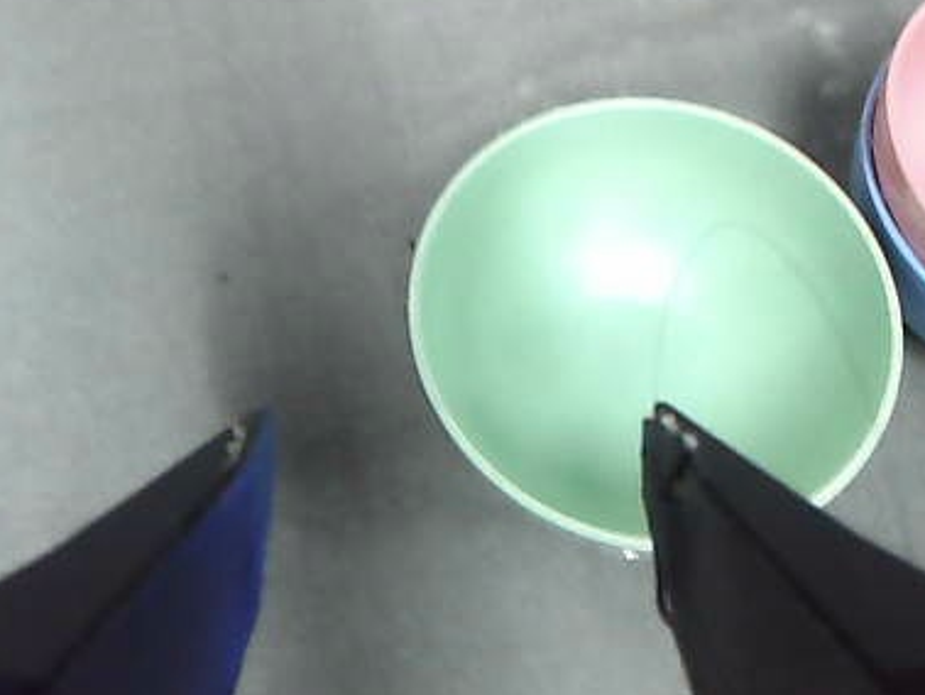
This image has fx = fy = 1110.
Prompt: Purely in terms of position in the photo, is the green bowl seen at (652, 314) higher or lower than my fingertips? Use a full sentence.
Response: The green bowl seen at (652, 314) is higher in the photo.

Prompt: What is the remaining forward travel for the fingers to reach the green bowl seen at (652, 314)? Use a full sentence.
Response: Measured along the approach axis, the fingertips are short of the green bowl seen at (652, 314) by 10.2 in.

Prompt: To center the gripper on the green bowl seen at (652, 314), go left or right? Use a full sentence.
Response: The lateral correction needed for the green bowl seen at (652, 314) is to the right.

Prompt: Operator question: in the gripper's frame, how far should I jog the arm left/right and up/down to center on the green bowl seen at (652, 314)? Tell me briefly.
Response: The gripper should go 2.8 in right and 4.1 in down.

